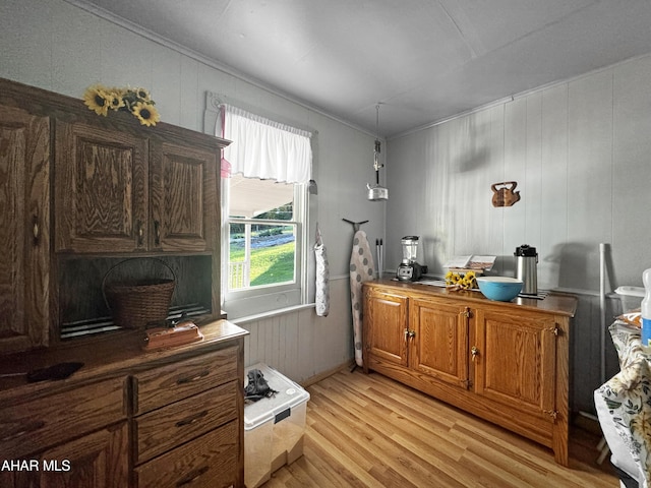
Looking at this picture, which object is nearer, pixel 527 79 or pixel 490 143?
pixel 527 79

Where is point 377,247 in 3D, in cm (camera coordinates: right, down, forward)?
(62, 4, 307)

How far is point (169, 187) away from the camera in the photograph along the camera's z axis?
1.33 m

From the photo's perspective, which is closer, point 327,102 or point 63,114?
point 63,114

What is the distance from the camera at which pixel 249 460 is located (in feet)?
4.66

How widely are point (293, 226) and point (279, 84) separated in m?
1.14

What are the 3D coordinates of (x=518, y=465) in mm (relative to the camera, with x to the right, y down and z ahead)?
(1147, 1316, 1555)

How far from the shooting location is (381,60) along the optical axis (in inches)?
69.7

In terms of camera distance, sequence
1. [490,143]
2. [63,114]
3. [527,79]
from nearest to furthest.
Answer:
[63,114] → [527,79] → [490,143]

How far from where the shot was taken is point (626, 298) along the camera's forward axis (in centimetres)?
177

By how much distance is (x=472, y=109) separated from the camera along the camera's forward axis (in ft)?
8.07

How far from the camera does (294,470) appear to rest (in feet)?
5.05

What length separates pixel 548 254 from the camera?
2102mm

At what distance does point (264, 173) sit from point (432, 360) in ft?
6.64

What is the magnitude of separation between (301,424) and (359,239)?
5.59 feet

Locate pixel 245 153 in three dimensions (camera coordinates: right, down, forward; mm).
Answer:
(-587, -669, 1921)

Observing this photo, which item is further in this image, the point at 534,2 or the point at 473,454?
the point at 473,454

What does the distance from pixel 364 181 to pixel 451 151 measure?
0.91 m

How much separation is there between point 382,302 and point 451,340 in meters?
0.65

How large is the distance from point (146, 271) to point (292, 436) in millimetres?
1314

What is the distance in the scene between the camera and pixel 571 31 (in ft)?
4.97

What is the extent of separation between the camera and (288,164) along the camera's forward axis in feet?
7.10

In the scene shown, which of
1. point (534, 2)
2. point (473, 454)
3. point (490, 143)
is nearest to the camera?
point (534, 2)
